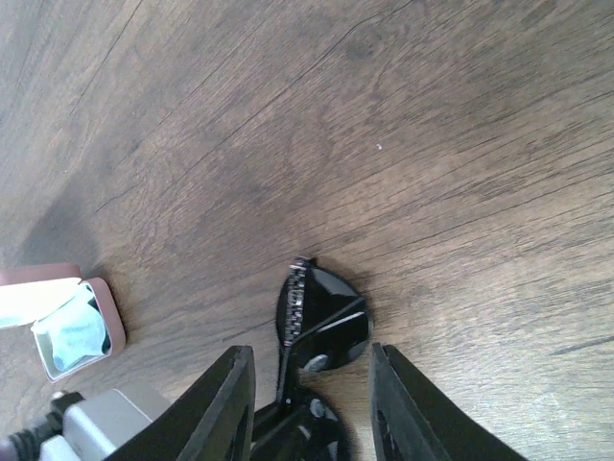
If the gripper moves 0.08 m in the direction it points, is it still short of the pink case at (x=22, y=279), or not? Reply YES or NO.
Answer: YES.
Q: lateral offset of the pink case from the end effector's fingertips. A rough figure will do.
Answer: Left: 0.22 m.
